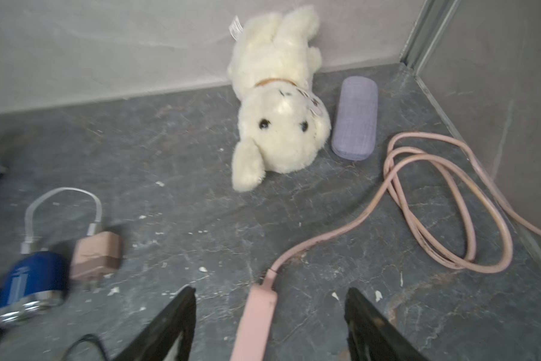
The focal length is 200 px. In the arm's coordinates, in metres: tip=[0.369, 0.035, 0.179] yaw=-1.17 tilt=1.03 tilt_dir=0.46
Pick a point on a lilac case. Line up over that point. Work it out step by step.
Lilac case: pixel (356, 119)
Where the gripper would land: (287, 309)
Offset right in the image ≈ 0.113 m
Offset up in the image ≈ 0.231 m
Image right, in the arm's axes = (cos(yaw), sin(yaw)) = (cos(-1.17), sin(-1.17)) = (0.390, -0.921)
Image up, in the arm's axes = (-sin(yaw), cos(yaw)) = (0.921, 0.390)
Move = offset right × image right + offset up × image up = 0.113 × (0.390, -0.921) + 0.231 × (0.921, 0.390) = (0.257, -0.014) m
Goal = tip + move = (0.369, 0.035) + (0.257, -0.014) = (0.626, 0.021) m
Length of the move = √(0.257² + (-0.014)²) = 0.257 m
Lined up before moving (within 0.02 m)? 0.257 ≥ 0.02, so no
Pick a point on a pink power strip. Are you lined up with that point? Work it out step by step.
Pink power strip: pixel (257, 319)
Where the gripper would land: (287, 309)
Offset right in the image ≈ -0.028 m
Offset up in the image ≈ -0.009 m
Image right, in the arm's axes = (cos(yaw), sin(yaw)) = (cos(-1.17), sin(-1.17)) = (0.390, -0.921)
Image up, in the arm's axes = (-sin(yaw), cos(yaw)) = (0.921, 0.390)
Move = offset right × image right + offset up × image up = -0.028 × (0.390, -0.921) + (-0.009) × (0.921, 0.390) = (-0.019, 0.022) m
Goal = tip + move = (0.369, 0.035) + (-0.019, 0.022) = (0.350, 0.057) m
Length of the move = √((-0.019)² + 0.022²) = 0.029 m
Lined up (within 0.02 m)? 0.029 ≥ 0.02, so no
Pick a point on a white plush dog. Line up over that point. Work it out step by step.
White plush dog: pixel (276, 109)
Where the gripper would land: (287, 309)
Offset right in the image ≈ -0.004 m
Offset up in the image ≈ 0.196 m
Image right, in the arm's axes = (cos(yaw), sin(yaw)) = (cos(-1.17), sin(-1.17)) = (0.390, -0.921)
Image up, in the arm's axes = (-sin(yaw), cos(yaw)) = (0.921, 0.390)
Move = offset right × image right + offset up × image up = -0.004 × (0.390, -0.921) + 0.196 × (0.921, 0.390) = (0.179, 0.080) m
Goal = tip + move = (0.369, 0.035) + (0.179, 0.080) = (0.548, 0.115) m
Length of the move = √(0.179² + 0.080²) = 0.196 m
Lined up before moving (within 0.02 m)? 0.196 ≥ 0.02, so no
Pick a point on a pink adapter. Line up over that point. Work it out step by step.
Pink adapter: pixel (96, 259)
Where the gripper would land: (287, 309)
Offset right in the image ≈ -0.230 m
Offset up in the image ≈ 0.047 m
Image right, in the arm's axes = (cos(yaw), sin(yaw)) = (cos(-1.17), sin(-1.17)) = (0.390, -0.921)
Image up, in the arm's axes = (-sin(yaw), cos(yaw)) = (0.921, 0.390)
Move = offset right × image right + offset up × image up = -0.230 × (0.390, -0.921) + 0.047 × (0.921, 0.390) = (-0.046, 0.230) m
Goal = tip + move = (0.369, 0.035) + (-0.046, 0.230) = (0.323, 0.265) m
Length of the move = √((-0.046)² + 0.230²) = 0.235 m
Lined up before moving (within 0.02 m)? 0.235 ≥ 0.02, so no
